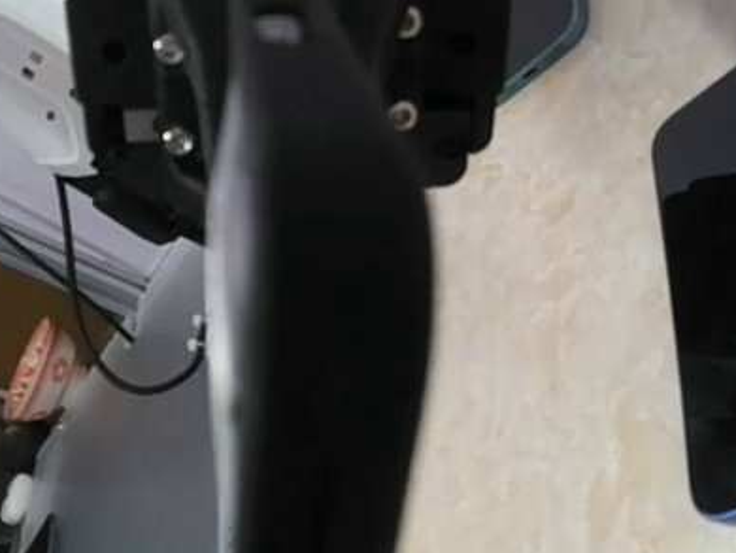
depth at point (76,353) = 97 cm
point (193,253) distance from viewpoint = 80 cm
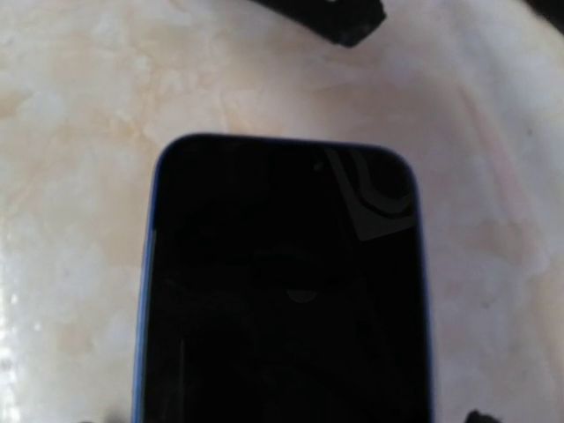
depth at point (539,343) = 12 cm
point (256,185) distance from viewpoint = 12 cm
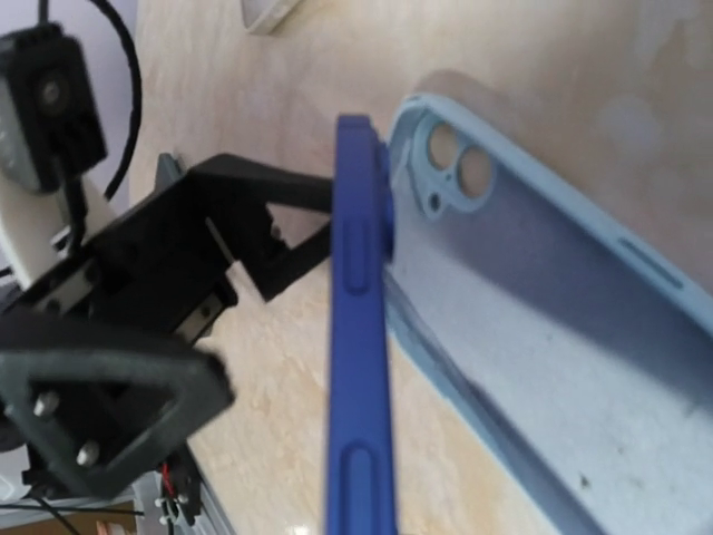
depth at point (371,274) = 8 cm
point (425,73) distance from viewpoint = 19 cm
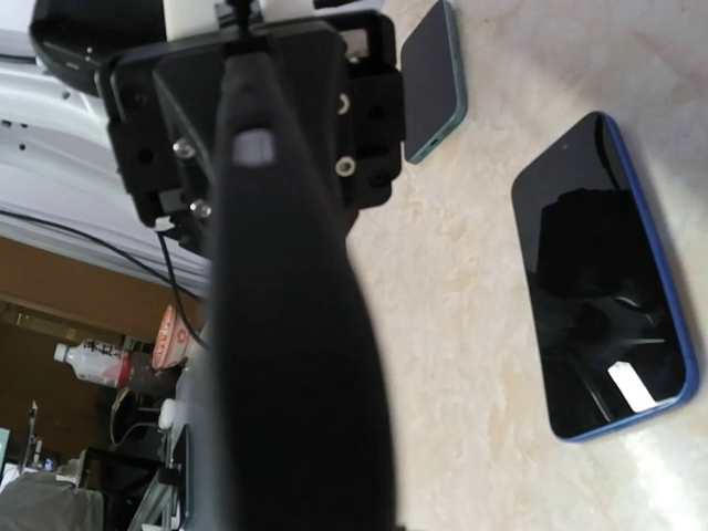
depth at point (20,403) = 466 cm
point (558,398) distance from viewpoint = 23 cm
